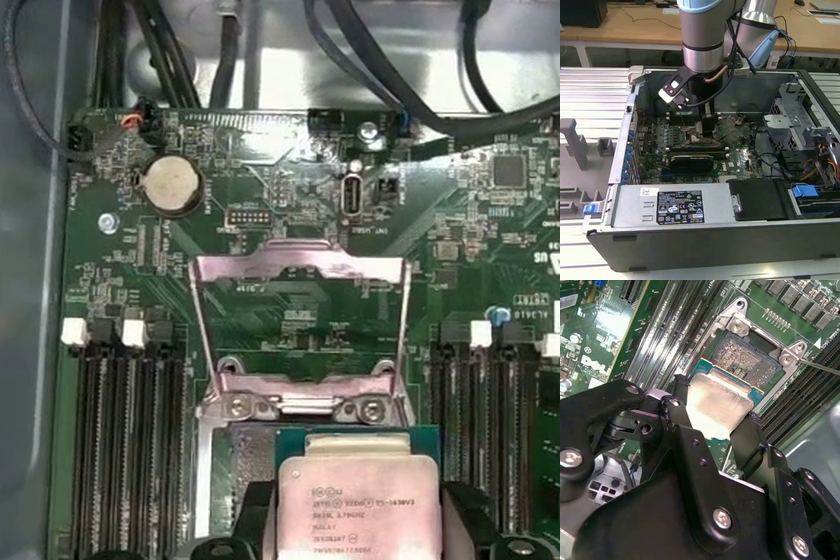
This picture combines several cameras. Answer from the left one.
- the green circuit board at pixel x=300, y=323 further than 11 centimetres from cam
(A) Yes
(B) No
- (A) Yes
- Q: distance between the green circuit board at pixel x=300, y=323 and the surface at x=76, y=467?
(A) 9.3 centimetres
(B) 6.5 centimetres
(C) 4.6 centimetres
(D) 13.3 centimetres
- (A) 9.3 centimetres
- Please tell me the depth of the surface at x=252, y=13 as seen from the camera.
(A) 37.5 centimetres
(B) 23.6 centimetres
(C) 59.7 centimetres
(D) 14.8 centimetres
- (B) 23.6 centimetres
